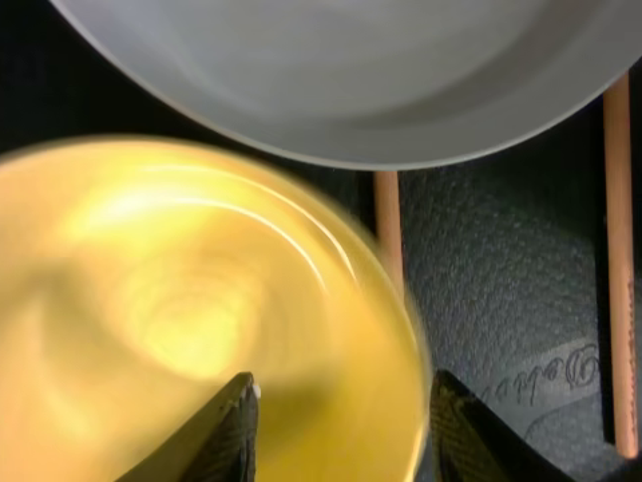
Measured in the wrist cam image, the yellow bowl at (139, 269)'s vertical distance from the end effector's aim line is 0.010m up.
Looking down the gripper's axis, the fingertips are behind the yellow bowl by 0.038m.
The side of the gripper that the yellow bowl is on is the left.
